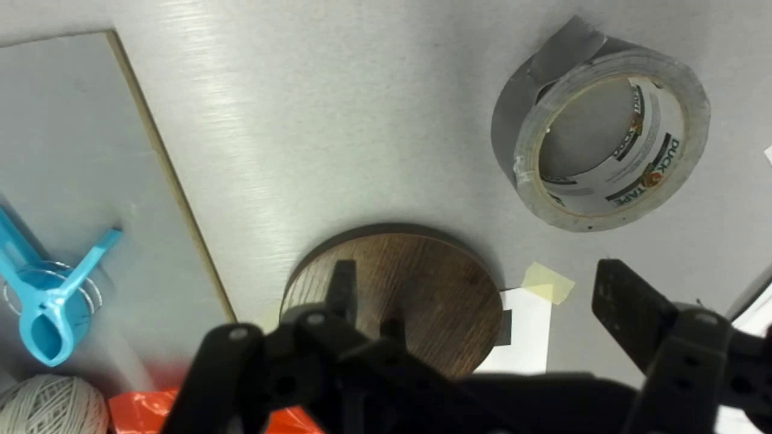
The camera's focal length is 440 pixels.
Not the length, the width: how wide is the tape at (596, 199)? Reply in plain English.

Maybe 4.2 in.

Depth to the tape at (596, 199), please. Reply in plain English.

Roughly 10.3 in.

